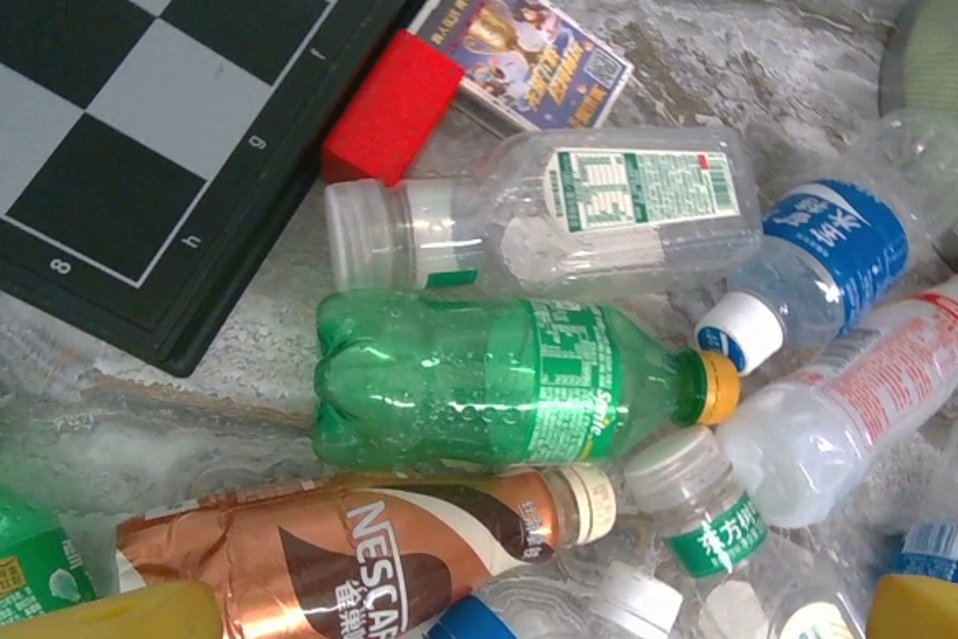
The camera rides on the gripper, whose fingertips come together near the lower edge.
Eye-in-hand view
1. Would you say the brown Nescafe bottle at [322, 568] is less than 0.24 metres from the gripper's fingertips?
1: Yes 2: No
1
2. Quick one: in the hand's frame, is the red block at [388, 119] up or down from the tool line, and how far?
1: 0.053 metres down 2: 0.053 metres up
2
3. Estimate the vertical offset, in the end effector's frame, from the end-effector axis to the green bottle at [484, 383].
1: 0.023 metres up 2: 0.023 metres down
2
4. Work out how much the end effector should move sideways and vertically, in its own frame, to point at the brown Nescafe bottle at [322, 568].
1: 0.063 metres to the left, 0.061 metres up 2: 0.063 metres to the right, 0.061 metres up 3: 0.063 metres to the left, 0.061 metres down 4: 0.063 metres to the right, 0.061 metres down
3
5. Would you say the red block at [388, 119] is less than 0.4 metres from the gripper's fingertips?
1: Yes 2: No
1
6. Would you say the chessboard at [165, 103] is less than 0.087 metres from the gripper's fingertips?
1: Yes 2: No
2
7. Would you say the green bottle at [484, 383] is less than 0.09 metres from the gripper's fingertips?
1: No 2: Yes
1
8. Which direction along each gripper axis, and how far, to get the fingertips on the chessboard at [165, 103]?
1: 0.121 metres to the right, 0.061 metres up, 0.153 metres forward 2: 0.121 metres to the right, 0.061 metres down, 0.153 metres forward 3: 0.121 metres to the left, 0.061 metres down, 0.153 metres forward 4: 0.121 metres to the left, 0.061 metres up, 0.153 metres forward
4
